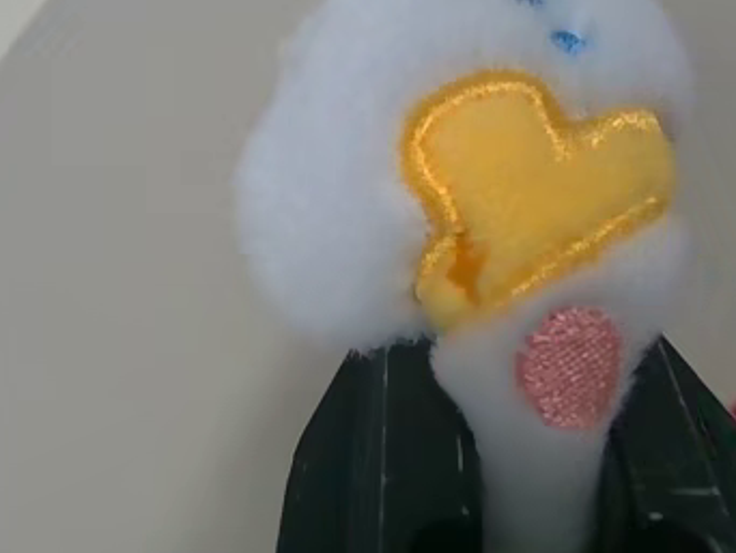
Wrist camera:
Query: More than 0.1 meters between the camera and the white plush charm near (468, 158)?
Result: No
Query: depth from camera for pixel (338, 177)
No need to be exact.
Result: About 0.07 meters
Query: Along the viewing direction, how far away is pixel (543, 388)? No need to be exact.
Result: About 0.07 meters
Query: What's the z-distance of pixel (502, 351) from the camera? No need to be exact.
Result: About 0.07 meters
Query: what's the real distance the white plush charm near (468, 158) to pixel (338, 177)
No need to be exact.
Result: About 0.01 meters
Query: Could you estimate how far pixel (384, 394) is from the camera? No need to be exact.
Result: About 0.07 meters
